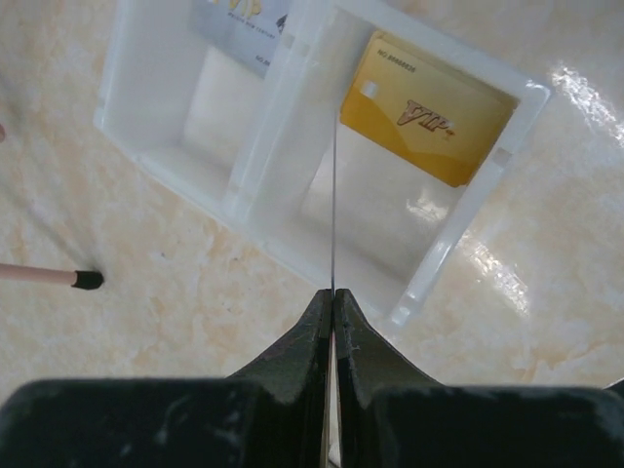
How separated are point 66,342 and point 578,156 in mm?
559

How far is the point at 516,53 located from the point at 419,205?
0.358 feet

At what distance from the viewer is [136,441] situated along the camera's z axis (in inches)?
1.21

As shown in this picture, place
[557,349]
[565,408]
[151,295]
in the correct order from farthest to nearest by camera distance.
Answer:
[151,295], [557,349], [565,408]

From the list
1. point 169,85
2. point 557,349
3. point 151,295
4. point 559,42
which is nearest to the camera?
point 559,42

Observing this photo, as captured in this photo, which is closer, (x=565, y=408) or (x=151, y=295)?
(x=565, y=408)

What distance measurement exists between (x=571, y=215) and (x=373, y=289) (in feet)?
0.44

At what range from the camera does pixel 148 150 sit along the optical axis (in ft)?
1.09

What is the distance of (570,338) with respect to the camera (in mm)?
266

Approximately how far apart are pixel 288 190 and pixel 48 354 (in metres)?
0.45

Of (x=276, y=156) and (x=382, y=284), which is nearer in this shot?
(x=276, y=156)

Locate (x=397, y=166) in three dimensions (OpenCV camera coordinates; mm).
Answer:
(59, -46, 286)

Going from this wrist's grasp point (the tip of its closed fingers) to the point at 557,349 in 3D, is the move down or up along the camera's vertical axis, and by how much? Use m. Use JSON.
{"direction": "down", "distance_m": 0.057}

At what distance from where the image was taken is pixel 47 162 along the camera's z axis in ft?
1.47

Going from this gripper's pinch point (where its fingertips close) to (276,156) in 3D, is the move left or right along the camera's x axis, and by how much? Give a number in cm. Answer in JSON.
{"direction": "left", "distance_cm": 2.8}

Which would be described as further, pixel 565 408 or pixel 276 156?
pixel 276 156

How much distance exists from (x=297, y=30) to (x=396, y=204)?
5.23 inches

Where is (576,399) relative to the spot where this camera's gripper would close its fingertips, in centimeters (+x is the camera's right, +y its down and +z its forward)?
(1.2, -0.9, -11.8)

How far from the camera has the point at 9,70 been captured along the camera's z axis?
17.13 inches

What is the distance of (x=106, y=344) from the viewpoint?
1.601 ft

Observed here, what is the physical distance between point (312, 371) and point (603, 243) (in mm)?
244

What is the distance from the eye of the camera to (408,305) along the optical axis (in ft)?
0.74

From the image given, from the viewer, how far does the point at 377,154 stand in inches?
11.40

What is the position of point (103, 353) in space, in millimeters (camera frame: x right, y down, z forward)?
(-235, 136, 495)

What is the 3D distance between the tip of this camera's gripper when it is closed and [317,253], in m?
0.15

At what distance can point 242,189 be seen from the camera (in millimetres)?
253

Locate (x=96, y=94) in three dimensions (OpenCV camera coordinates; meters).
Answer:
(-0.193, -0.126, 0.393)
